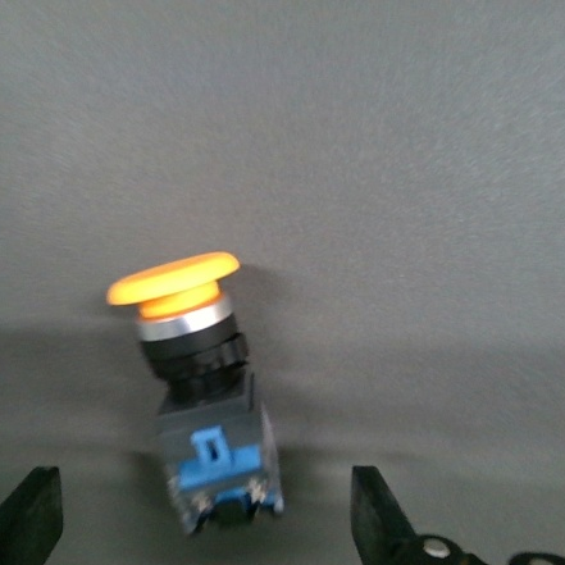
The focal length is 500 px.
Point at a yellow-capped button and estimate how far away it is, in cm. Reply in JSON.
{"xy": [178, 287], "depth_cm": 14.5}
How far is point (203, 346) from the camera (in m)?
0.15
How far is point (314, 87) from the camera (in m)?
0.16
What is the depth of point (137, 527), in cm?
18.6
